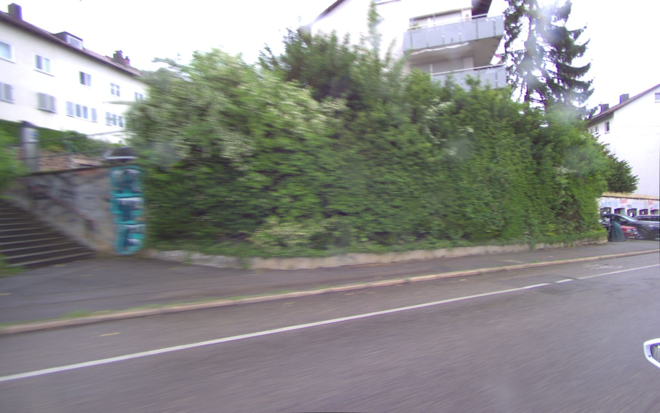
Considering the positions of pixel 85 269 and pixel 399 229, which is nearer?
pixel 85 269

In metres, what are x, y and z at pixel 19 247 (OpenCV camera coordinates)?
(-7.68, 0.91, 8.31)

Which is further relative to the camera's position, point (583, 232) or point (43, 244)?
point (583, 232)

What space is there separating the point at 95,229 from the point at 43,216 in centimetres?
190

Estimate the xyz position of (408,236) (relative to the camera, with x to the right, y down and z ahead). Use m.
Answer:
(2.35, 0.82, 10.44)

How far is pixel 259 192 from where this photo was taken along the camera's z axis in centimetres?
858

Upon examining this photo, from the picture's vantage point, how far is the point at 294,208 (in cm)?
865

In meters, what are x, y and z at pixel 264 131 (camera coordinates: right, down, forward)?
(-1.85, -2.01, 9.20)

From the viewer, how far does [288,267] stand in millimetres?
8503

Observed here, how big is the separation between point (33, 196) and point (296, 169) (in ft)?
26.5

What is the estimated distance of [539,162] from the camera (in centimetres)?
1372

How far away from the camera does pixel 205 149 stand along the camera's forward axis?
26.8 ft

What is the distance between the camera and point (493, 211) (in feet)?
40.7

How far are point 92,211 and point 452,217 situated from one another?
36.1 ft

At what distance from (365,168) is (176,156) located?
5.12 meters

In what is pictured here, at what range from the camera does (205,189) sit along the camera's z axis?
8.50 metres

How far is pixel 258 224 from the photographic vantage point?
8.67 m

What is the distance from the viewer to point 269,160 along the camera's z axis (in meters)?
8.53

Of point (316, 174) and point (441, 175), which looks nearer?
point (316, 174)

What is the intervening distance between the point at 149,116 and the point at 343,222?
5.85m

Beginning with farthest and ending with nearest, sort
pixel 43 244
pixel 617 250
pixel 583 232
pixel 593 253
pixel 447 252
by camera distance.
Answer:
pixel 583 232
pixel 617 250
pixel 593 253
pixel 447 252
pixel 43 244

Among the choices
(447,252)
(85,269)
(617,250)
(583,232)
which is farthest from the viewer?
(583,232)

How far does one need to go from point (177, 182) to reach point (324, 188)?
3759 mm
